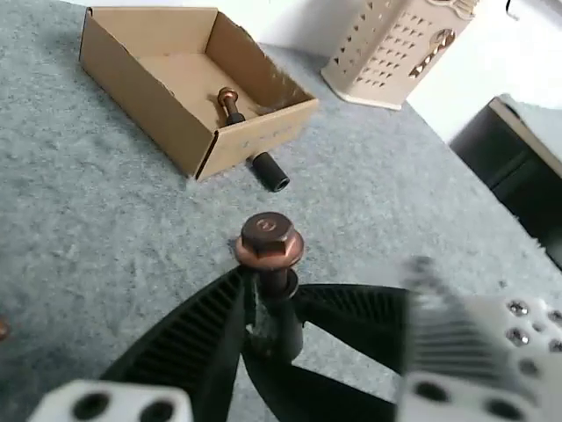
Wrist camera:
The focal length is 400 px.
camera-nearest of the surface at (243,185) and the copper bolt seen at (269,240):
The copper bolt seen at (269,240)
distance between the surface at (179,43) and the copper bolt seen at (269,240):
0.369 metres
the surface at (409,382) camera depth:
0.077 metres
